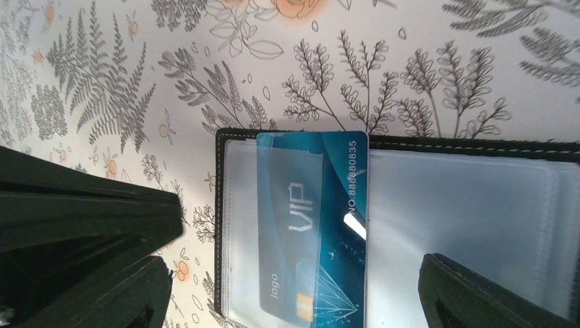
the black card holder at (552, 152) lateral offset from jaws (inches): 3 to the right
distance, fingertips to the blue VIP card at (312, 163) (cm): 4
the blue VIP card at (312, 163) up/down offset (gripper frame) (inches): 1 up
